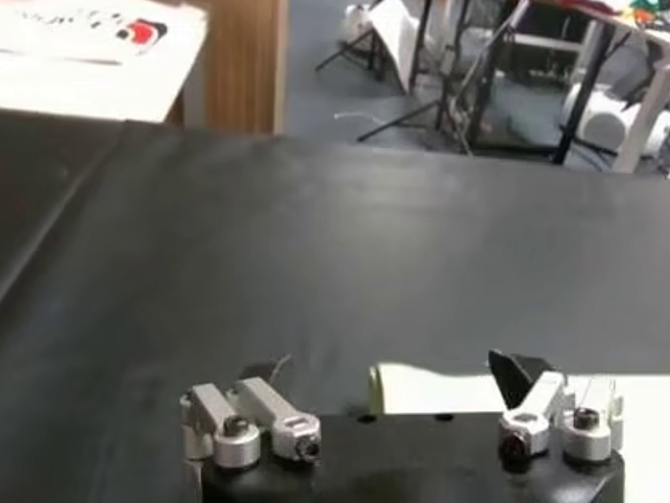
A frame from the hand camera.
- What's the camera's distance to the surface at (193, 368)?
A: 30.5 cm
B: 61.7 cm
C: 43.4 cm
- A
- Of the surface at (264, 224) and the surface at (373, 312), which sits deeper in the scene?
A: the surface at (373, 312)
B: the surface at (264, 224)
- B
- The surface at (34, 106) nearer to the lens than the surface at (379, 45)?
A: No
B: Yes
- B
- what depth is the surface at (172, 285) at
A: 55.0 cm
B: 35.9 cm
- B
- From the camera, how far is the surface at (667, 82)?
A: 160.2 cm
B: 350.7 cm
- A
